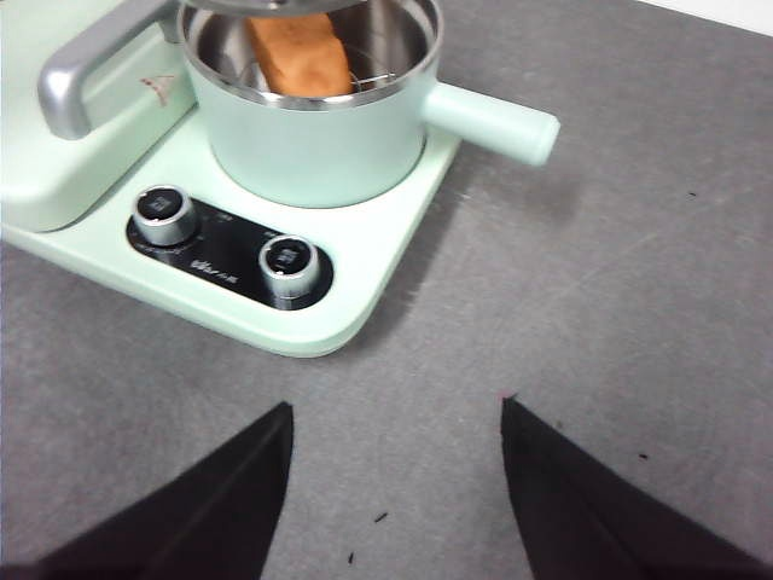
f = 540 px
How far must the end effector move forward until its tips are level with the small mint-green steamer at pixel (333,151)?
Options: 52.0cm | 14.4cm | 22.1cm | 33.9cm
22.1cm
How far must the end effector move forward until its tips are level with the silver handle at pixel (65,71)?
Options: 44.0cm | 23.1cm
23.1cm
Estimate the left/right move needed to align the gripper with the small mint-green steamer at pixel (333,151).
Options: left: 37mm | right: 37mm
left: 37mm
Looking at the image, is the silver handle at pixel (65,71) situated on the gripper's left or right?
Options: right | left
left
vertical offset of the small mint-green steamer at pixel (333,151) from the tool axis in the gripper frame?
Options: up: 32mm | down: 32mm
up: 32mm
